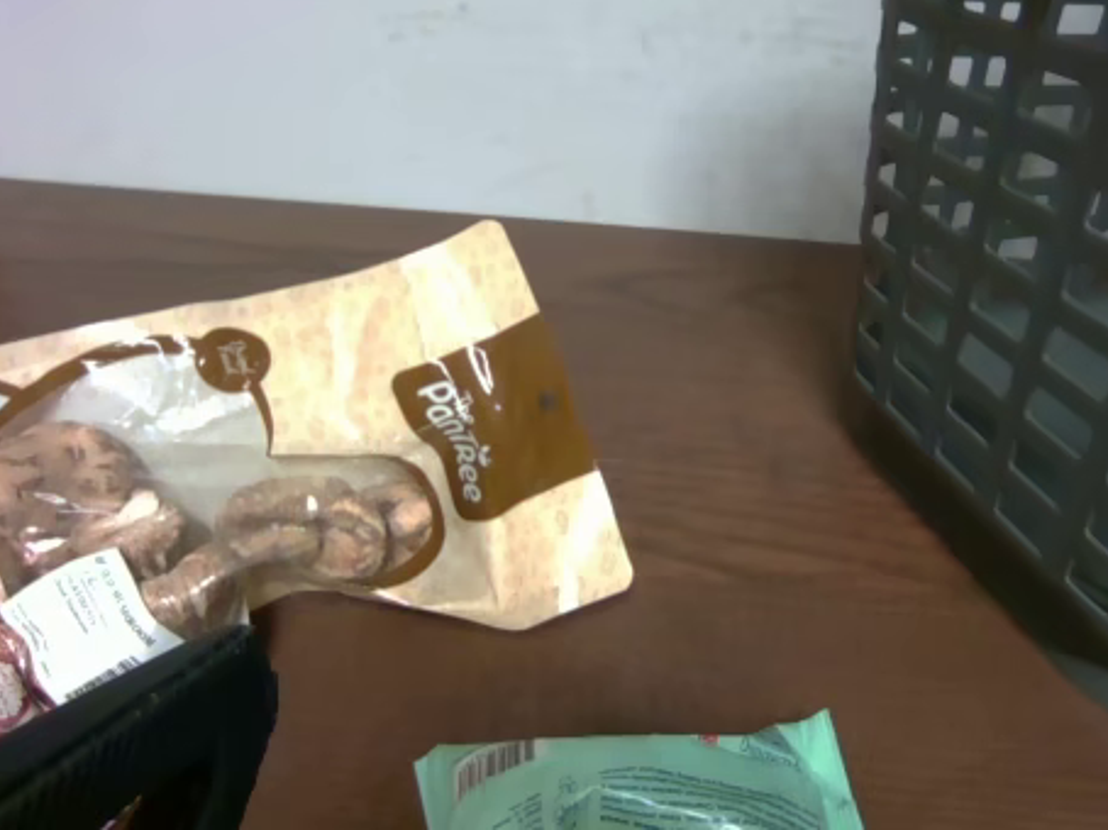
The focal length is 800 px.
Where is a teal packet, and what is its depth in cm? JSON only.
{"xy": [752, 782], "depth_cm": 20.1}
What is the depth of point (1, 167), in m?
0.603
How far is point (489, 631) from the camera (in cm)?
28.6
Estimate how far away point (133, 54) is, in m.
0.554
